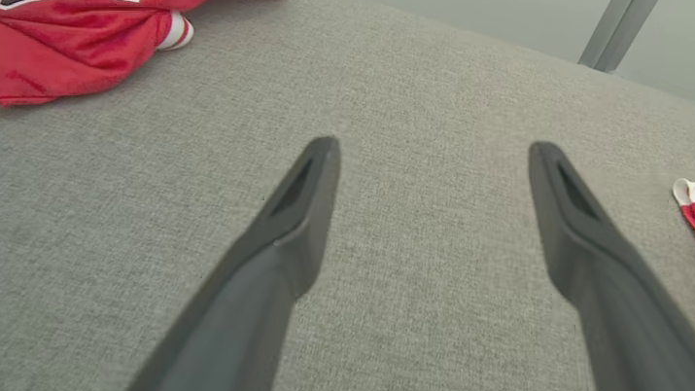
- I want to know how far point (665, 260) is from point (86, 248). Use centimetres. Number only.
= 27.1
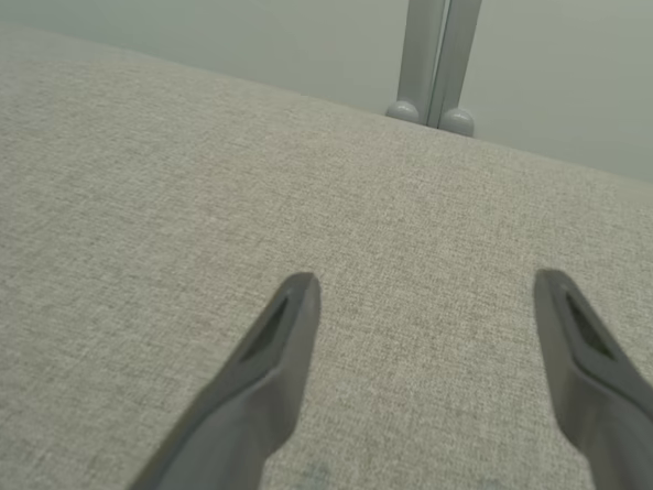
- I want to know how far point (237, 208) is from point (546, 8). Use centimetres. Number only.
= 40.1
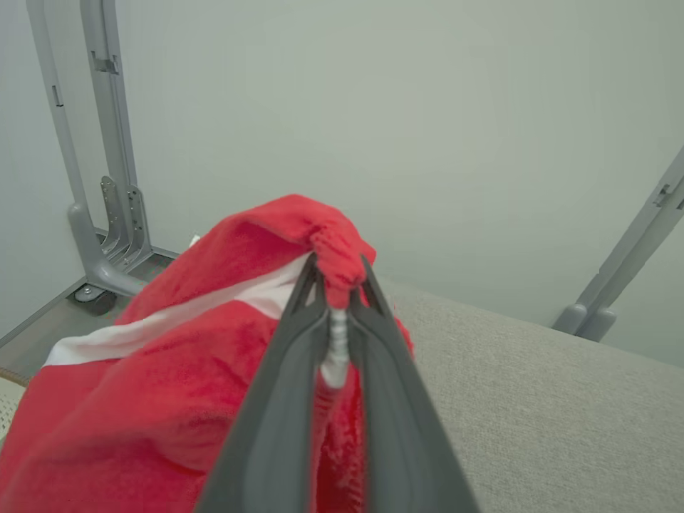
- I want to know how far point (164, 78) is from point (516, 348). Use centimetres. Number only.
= 58.2
